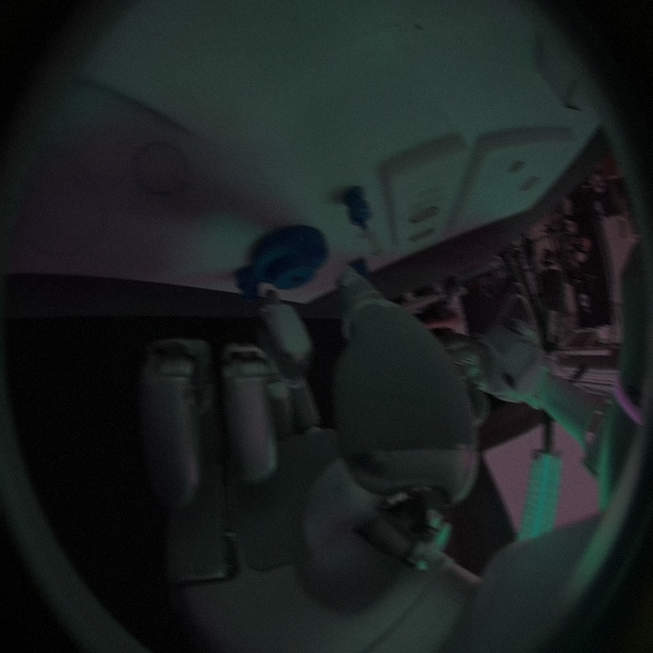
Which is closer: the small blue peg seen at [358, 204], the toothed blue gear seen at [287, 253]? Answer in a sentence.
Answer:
Looking at the small blue peg seen at [358, 204] and the toothed blue gear seen at [287, 253], the camera sits closer to the small blue peg.
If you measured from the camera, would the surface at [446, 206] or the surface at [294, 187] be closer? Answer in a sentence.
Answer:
For the surface at [446, 206] versus the surface at [294, 187], closer to the camera is the surface at [294, 187].
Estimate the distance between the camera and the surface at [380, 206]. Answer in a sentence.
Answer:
The photo places the surface at [380, 206] at a depth of 11.9 cm.
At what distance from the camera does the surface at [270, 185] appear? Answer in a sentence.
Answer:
Measured from the camera, the surface at [270, 185] is 8.0 cm away.
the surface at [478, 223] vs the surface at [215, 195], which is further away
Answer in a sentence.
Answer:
Of the surface at [478, 223] and the surface at [215, 195], the one with the larger depth is the surface at [478, 223].
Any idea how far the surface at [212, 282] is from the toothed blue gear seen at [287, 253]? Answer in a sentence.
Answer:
The vector from the surface at [212, 282] to the toothed blue gear seen at [287, 253] has a length of 7.7 cm.
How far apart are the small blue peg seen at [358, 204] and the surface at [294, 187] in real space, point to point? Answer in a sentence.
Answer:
The Euclidean distance from the small blue peg seen at [358, 204] to the surface at [294, 187] measures 3.8 cm.
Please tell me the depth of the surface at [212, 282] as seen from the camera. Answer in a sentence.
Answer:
The depth of the surface at [212, 282] is 14.5 cm.
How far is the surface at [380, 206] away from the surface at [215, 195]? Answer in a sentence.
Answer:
A straight line from the surface at [380, 206] to the surface at [215, 195] would be 10.7 cm long.
